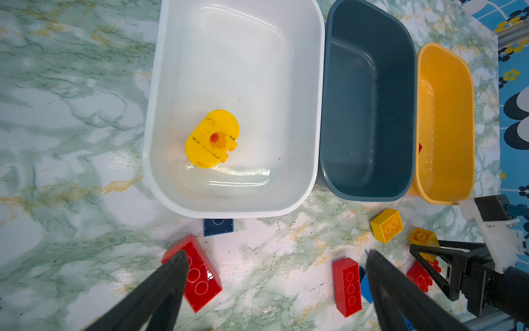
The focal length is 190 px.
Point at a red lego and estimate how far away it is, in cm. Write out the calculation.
Pixel: (348, 294)
Edge pixels: (334, 288), (360, 286)
Apparent size = sqrt((360 - 334)^2 + (288 - 286)^2) = 26 px
Real size: about 3.7 cm
Depth = focal length * real size / apparent size = 190 * 3.7 / 26 = 27.0 cm
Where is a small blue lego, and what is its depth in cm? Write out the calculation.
Pixel: (215, 225)
Edge pixels: (203, 227), (233, 227)
Apparent size = 233 - 203 = 30 px
Real size: about 3.2 cm
Depth = focal length * real size / apparent size = 190 * 3.2 / 30 = 20.3 cm
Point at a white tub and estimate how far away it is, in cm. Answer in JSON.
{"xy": [239, 55], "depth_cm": 24.2}
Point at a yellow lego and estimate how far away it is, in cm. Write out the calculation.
Pixel: (386, 224)
Edge pixels: (374, 235), (399, 214)
Apparent size = sqrt((399 - 374)^2 + (235 - 214)^2) = 33 px
Real size: about 5.5 cm
Depth = focal length * real size / apparent size = 190 * 5.5 / 33 = 31.7 cm
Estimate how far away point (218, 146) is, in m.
0.20
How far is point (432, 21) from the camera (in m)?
0.42
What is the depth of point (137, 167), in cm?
19.8
